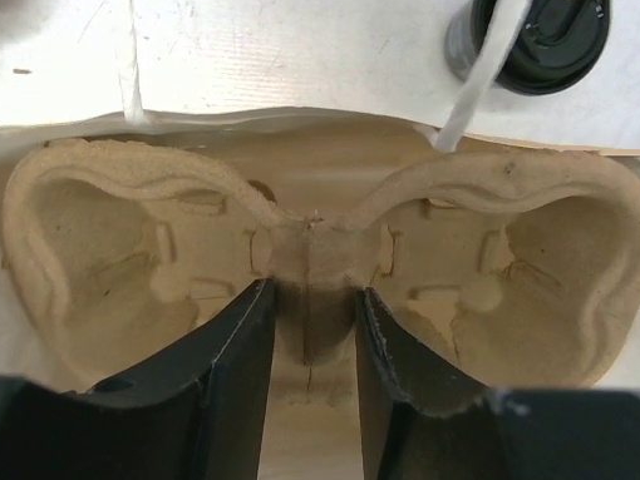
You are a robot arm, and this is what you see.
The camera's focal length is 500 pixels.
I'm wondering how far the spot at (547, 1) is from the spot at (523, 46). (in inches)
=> About 1.2 inches.
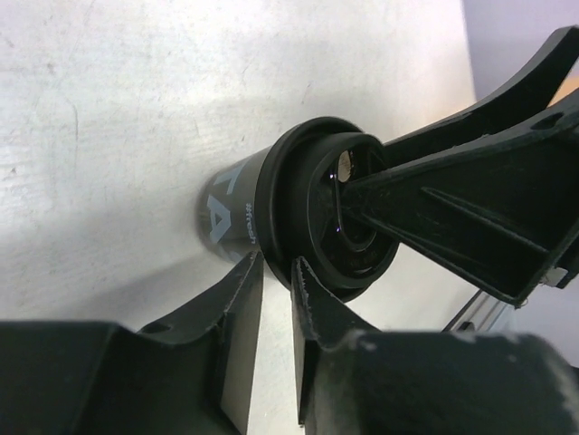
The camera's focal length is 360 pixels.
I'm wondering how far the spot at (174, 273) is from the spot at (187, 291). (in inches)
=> About 0.6 inches.
